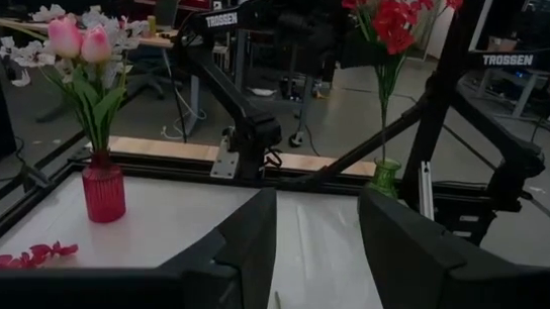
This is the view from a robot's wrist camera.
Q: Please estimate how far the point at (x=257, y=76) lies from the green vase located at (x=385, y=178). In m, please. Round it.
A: 3.44 metres
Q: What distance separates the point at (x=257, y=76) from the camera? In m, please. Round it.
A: 3.87 metres
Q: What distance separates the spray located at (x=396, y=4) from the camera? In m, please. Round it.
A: 0.42 metres
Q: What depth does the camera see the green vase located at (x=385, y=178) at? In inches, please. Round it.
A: 23 inches
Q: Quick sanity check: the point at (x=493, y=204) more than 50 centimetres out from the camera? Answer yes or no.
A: yes
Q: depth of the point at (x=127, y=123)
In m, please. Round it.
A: 2.95 metres
